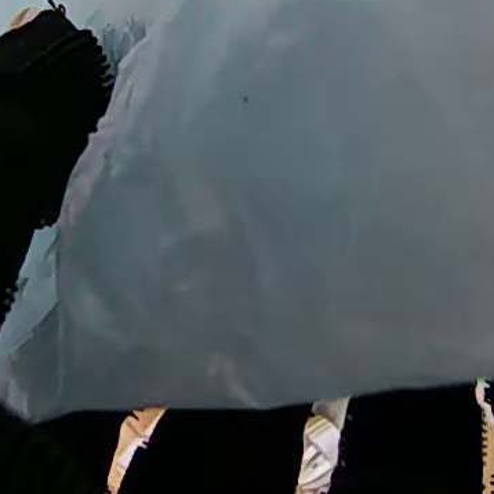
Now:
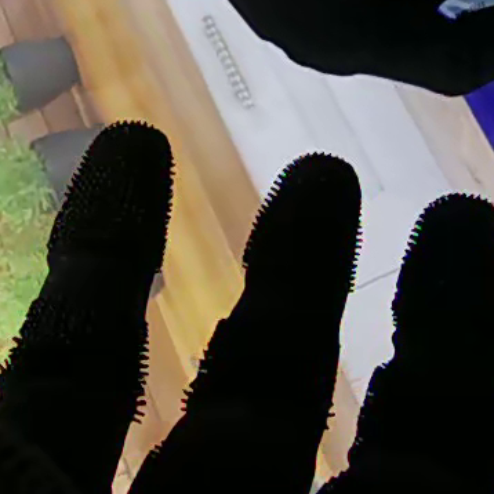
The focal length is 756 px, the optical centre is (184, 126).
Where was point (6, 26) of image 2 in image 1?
out of view
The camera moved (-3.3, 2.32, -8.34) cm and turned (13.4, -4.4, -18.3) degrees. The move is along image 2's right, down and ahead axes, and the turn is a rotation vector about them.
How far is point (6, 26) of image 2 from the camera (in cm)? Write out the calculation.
In image 1: out of view, so can't triangulate
Estimated depth ≈ 57.3 cm
